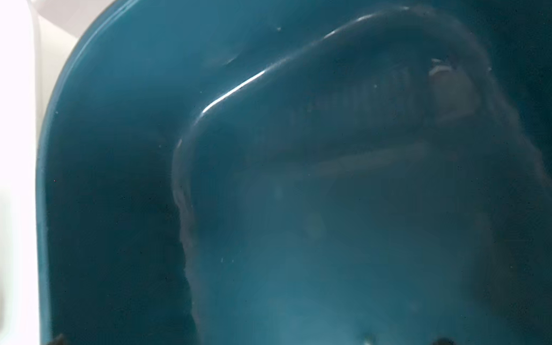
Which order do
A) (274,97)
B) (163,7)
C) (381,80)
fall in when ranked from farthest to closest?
(274,97), (381,80), (163,7)

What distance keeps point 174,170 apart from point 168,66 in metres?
0.055

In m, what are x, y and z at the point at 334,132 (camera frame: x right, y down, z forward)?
(0.024, -0.016, 0.157)

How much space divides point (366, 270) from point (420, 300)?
0.066ft

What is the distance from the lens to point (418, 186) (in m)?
0.140

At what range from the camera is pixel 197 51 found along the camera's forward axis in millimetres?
154

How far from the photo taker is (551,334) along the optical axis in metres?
0.119

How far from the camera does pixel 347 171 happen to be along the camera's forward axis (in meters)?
0.153

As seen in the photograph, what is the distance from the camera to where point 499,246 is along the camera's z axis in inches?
5.00

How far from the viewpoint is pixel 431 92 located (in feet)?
0.465

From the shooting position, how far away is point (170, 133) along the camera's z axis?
0.604ft

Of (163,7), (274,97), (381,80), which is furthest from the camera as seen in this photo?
(274,97)

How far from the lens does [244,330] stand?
6.42 inches

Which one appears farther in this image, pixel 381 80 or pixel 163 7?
pixel 381 80

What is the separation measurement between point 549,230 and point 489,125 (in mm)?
36

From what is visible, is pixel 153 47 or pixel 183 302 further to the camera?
pixel 183 302

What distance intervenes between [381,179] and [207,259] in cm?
8.9

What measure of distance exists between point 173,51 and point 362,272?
0.114 metres

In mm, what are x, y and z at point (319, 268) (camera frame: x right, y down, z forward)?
(17, 37, 153)

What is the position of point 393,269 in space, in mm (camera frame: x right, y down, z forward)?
(43, 33, 140)

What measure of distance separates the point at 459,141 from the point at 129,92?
0.440 ft

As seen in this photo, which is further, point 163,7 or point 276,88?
point 276,88

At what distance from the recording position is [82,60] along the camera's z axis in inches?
5.14
